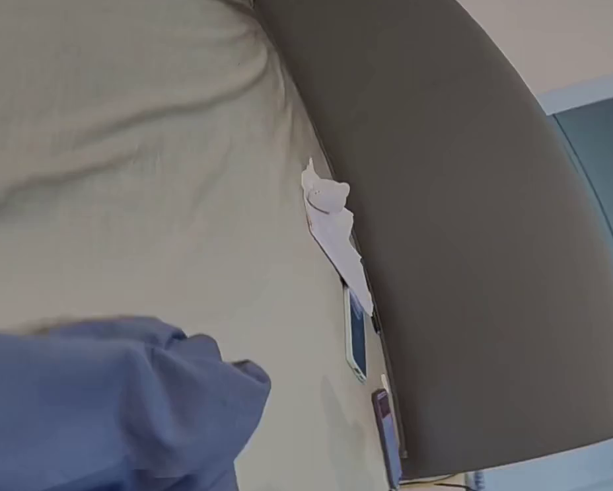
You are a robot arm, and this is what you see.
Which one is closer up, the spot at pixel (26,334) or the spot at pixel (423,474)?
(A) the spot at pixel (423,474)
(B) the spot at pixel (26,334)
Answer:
(B) the spot at pixel (26,334)
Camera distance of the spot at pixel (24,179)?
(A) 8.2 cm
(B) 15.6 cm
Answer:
(B) 15.6 cm
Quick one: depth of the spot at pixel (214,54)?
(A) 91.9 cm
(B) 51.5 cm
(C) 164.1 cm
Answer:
(B) 51.5 cm
